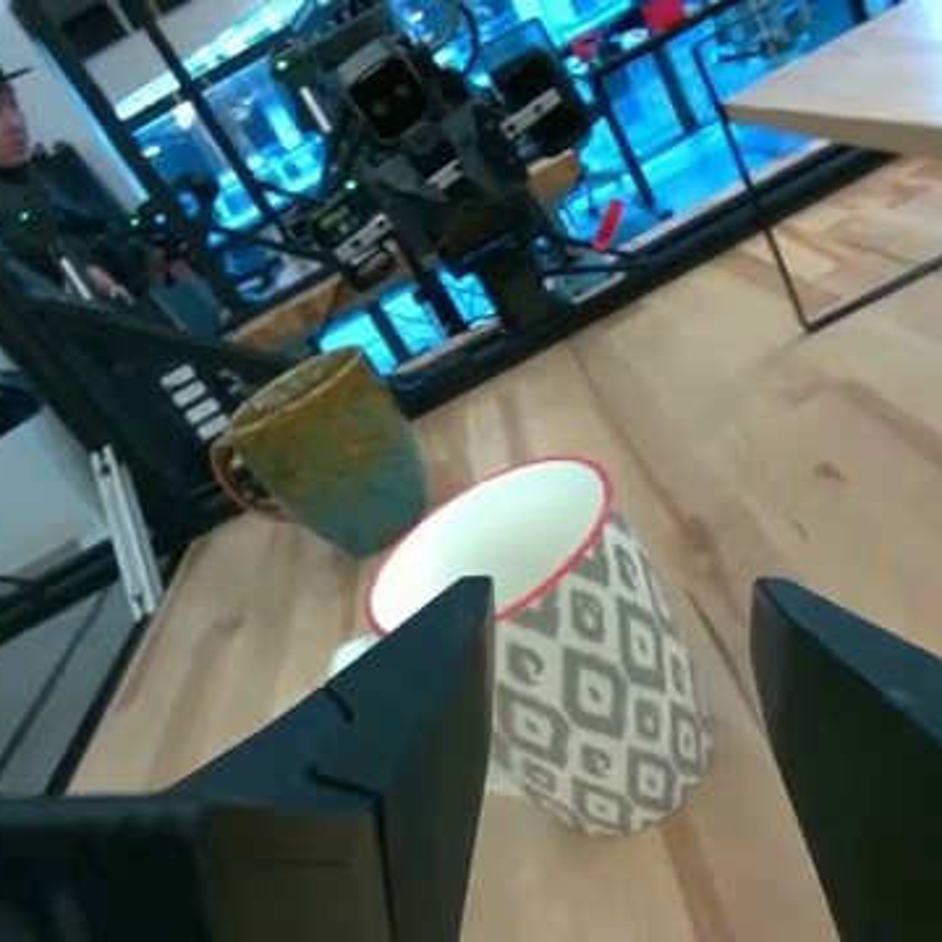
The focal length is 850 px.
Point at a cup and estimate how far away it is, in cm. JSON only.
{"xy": [600, 720], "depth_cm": 25.1}
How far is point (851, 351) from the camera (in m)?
0.48
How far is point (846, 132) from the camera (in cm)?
33.1
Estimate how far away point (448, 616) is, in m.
0.09
